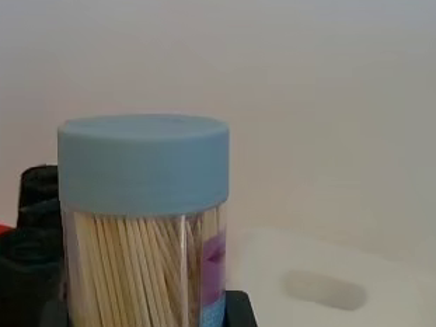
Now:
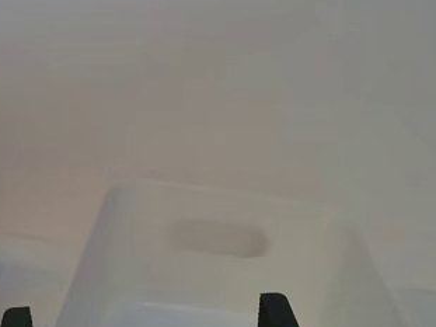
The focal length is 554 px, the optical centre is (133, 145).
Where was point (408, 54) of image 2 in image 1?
out of view
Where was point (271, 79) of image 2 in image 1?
[381, 144]
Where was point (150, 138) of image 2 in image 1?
[256, 183]
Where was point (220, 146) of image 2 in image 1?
[321, 198]
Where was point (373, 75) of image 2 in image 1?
out of view
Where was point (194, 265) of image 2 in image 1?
[293, 310]
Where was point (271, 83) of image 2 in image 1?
[381, 148]
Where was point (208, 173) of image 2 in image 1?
[304, 220]
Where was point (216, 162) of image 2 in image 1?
[314, 211]
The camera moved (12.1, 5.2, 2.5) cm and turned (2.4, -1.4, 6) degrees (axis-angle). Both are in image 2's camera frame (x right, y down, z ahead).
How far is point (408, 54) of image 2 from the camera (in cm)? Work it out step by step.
Same point in image 1: out of view, so can't triangulate
Depth by eye ≈ 44.9 cm
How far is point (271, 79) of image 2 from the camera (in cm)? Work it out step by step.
Same point in image 1: (381, 144)
Lens distortion: small
With the camera's turn undone = (381, 144) rotated by (-2.4, 1.4, -6) degrees = (397, 140)
Shift in x = 397 − 271 = 126 px
Pixels from centre = 397 − 133 = 264 px
Depth = (focal length × move right − pixels from centre × move ahead) / shift = (554 × 12.1 − 264 × 2.5) / 126 = (6703.4 − 660) / 126 = 6043.4 / 126 = 48.0 cm
